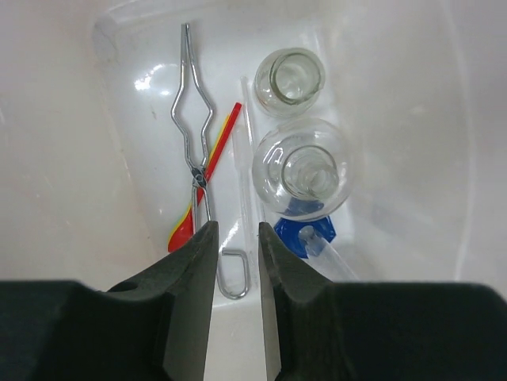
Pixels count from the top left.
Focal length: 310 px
the white tub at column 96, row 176 approach depth from fingertips:
9.9 cm
left or right from the gripper to the white tub:
left
